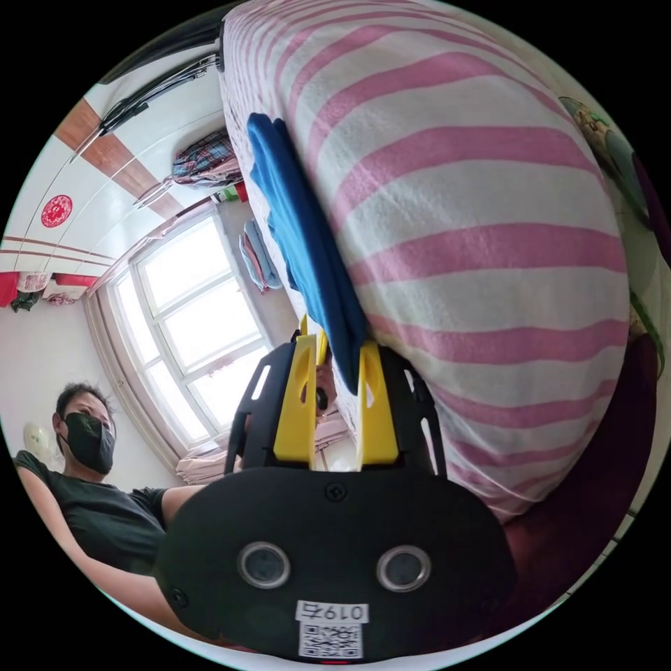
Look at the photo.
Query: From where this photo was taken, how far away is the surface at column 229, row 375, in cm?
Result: 325
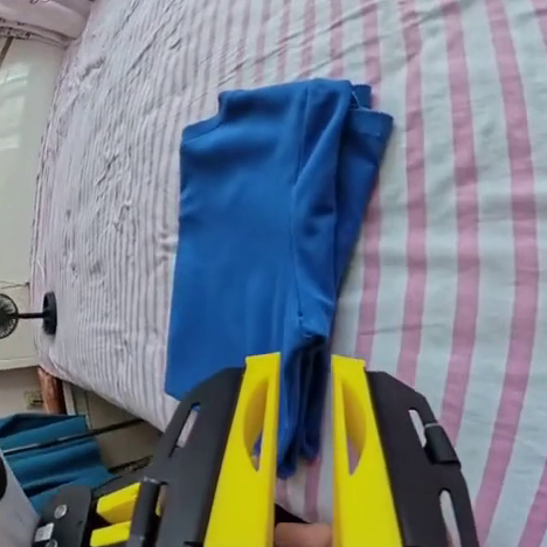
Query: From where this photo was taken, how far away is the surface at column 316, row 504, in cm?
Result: 35
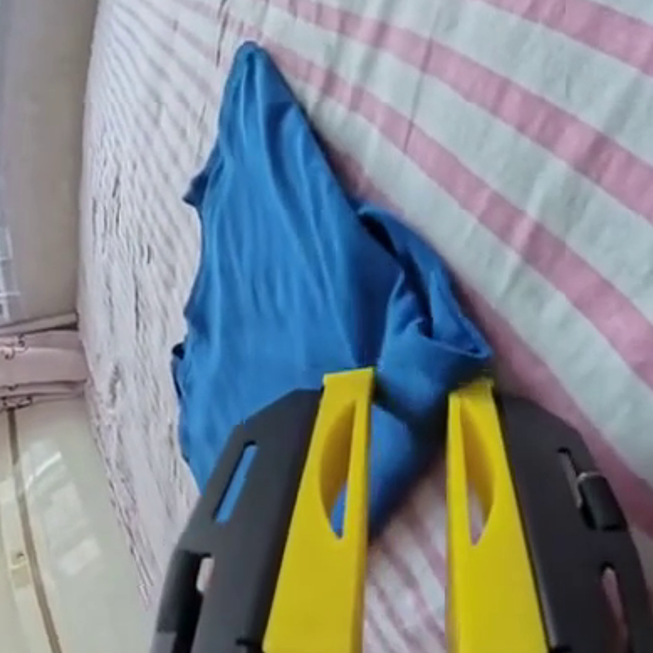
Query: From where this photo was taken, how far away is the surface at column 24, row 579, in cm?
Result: 232
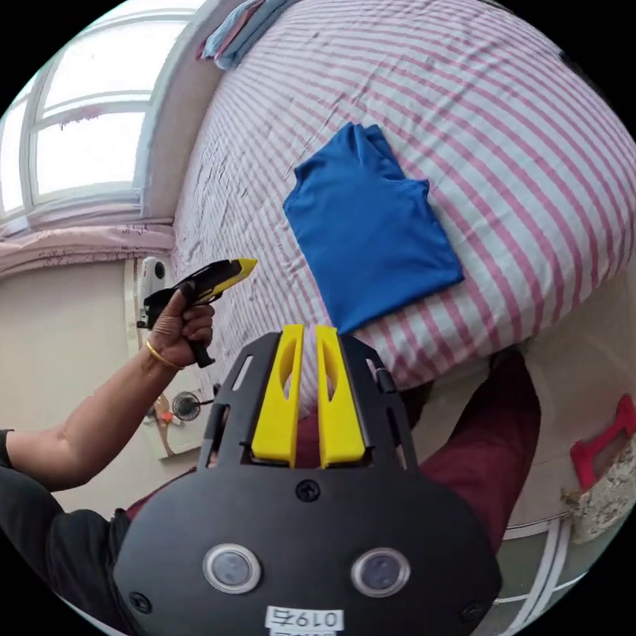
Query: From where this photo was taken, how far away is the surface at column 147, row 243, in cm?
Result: 209
